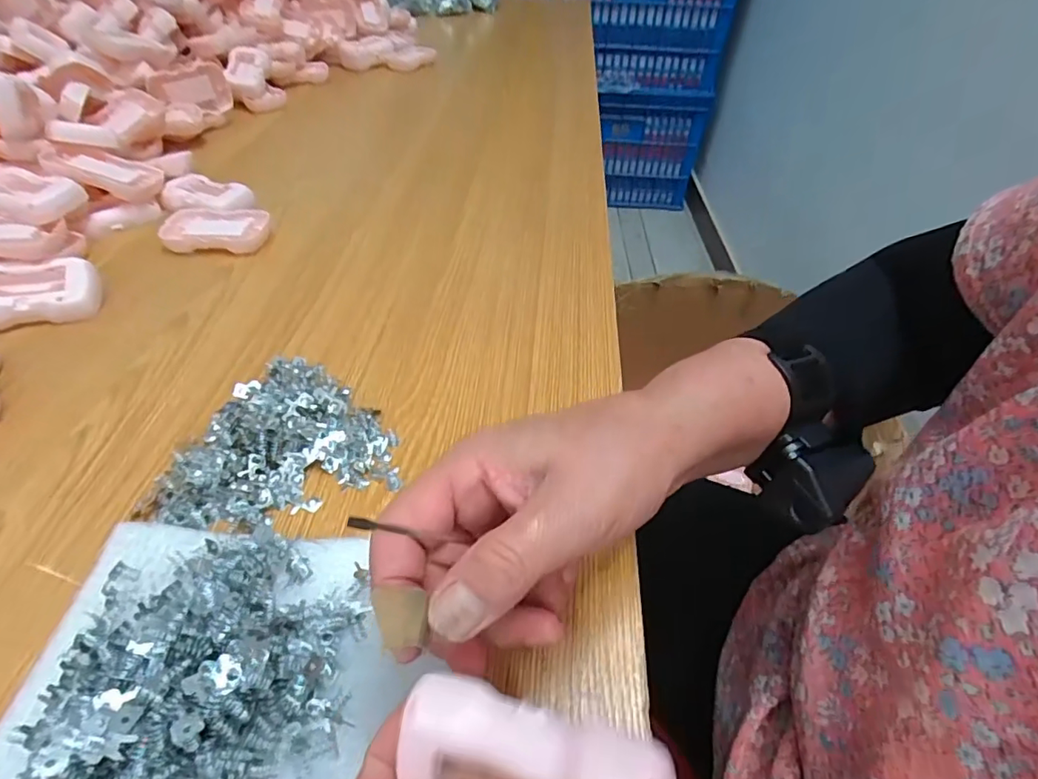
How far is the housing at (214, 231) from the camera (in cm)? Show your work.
Opposite edges: (158, 230), (270, 231)
Physical span ≈ 10.4 cm
Span in pixels = √((270 − 158)² + (231 − 230)²) = 112 px
Focal length ≈ 530 px
Depth = focal length × physical span ÷ span in pixels = 530 × 10.4 ÷ 112 = 49.2 cm
